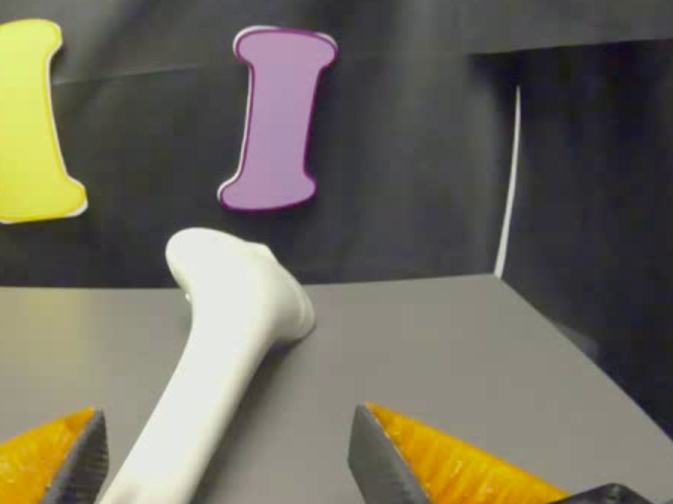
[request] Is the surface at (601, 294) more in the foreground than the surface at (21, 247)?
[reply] yep
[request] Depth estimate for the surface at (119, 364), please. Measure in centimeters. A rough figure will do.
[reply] 26
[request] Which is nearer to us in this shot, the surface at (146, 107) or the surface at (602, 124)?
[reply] surface at (602, 124)
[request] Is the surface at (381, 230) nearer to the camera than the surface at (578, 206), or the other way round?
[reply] surface at (578, 206)
